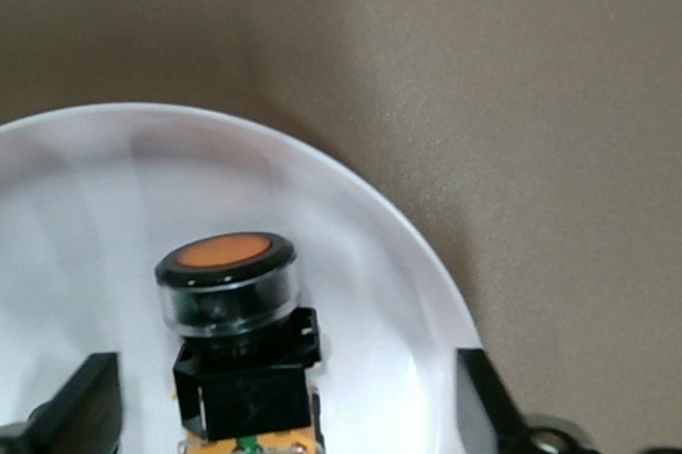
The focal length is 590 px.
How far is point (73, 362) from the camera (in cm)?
15.3
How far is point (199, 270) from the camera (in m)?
0.126
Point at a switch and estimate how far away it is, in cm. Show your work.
Location: (237, 305)
Edges: (175, 380), (310, 366)
Span in the image = sqrt((310 - 175)^2 + (380 - 366)^2) = 136 px
Physical span: about 3.0 cm
Depth = focal length * physical span / span in the image = 590 * 3.0 / 136 = 13.0 cm
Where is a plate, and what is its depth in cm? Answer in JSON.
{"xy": [5, 237], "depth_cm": 14.9}
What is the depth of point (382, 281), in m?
0.154
